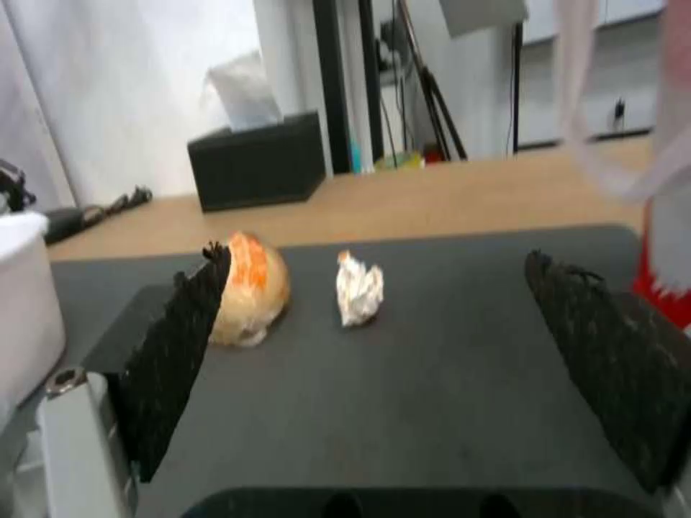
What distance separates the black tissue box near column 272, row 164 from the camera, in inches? 22.2 in.
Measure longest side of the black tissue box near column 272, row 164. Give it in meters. 0.223 m.
